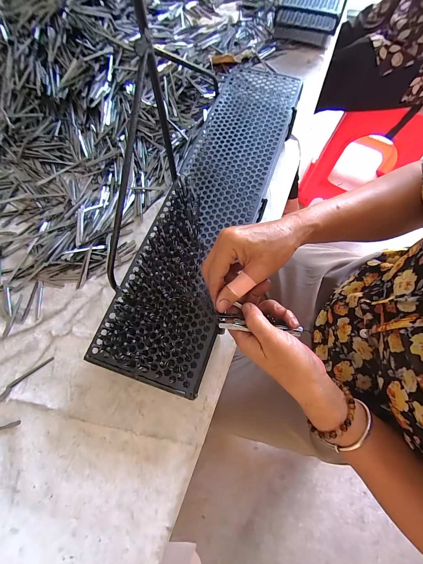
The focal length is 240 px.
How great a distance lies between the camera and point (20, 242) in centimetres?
43.7

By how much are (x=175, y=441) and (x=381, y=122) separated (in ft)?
3.519

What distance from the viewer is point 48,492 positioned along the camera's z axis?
0.945 feet

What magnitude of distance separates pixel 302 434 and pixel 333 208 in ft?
1.050

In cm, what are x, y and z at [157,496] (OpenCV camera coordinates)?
(-6.6, 26.8, 27.6)

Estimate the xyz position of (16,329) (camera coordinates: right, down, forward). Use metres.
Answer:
(-0.301, 0.078, 0.379)

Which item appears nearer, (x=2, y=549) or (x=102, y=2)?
(x=2, y=549)

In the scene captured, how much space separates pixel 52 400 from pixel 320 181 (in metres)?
1.219

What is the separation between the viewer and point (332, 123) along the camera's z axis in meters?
1.016

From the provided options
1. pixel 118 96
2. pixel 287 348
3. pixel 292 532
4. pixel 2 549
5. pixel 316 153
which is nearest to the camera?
pixel 287 348

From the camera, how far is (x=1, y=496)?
290 mm

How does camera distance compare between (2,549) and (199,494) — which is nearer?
(2,549)

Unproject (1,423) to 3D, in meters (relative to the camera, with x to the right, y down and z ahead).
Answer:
(-0.285, 0.196, 0.322)

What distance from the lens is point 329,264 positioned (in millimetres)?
431

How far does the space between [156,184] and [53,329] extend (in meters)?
0.313

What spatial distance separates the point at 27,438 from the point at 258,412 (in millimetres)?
325

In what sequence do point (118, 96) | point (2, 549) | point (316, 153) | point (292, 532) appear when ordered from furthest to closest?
point (316, 153)
point (292, 532)
point (118, 96)
point (2, 549)

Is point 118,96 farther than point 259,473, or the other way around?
point 259,473

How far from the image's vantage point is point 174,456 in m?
0.293

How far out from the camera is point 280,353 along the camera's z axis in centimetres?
22.2

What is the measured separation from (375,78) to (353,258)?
63.9 centimetres

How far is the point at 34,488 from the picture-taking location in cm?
29.1

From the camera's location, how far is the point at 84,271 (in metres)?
0.408
